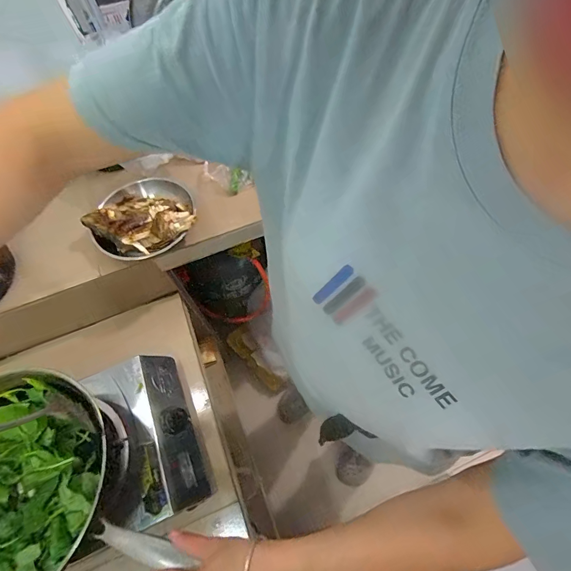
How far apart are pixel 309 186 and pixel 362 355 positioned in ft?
0.42

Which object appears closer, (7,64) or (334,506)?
(7,64)

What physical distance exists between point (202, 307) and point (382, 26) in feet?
3.18

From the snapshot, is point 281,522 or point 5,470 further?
point 281,522

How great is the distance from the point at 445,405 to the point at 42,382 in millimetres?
615

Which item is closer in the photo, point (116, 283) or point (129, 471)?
point (129, 471)

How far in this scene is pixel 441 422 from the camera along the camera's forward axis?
217 millimetres

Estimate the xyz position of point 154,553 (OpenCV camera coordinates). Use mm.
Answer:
(-156, 318, 402)

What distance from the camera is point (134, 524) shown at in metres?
0.53

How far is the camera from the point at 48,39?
0.80 metres

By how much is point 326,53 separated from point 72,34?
0.97 m

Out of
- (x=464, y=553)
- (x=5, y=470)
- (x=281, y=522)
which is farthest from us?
(x=281, y=522)

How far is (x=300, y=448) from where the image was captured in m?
1.23

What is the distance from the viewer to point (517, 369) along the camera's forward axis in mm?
187

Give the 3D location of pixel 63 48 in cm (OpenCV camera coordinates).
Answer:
(-54.8, -58.5, 83.4)

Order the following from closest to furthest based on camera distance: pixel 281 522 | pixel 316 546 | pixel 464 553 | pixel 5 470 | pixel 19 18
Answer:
pixel 464 553 → pixel 316 546 → pixel 5 470 → pixel 19 18 → pixel 281 522

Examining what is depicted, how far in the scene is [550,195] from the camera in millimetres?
152

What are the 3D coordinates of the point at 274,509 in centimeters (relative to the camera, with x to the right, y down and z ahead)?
(-3.6, 73.8, 111.6)

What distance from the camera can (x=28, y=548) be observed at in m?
0.46

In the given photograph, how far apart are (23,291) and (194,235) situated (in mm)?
384

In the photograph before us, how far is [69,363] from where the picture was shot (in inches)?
29.71

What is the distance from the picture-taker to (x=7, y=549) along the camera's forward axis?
0.46m

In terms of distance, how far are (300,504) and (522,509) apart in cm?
106.7
